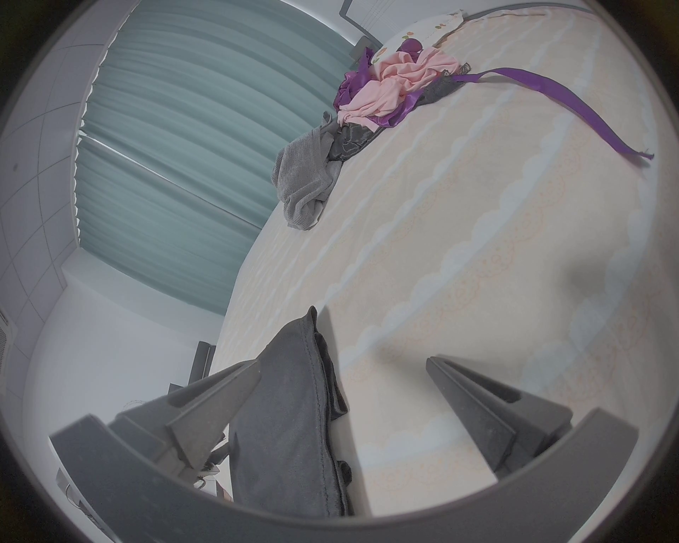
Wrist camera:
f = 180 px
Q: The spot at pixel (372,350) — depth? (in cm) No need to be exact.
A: 13cm.
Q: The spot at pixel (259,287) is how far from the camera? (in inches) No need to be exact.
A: 20in.
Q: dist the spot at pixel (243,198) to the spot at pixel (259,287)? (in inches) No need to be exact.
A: 51in.
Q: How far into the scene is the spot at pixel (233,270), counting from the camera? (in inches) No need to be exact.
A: 75in.
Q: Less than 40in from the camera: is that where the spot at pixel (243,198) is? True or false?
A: False.
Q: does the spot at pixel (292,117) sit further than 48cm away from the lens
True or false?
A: True.
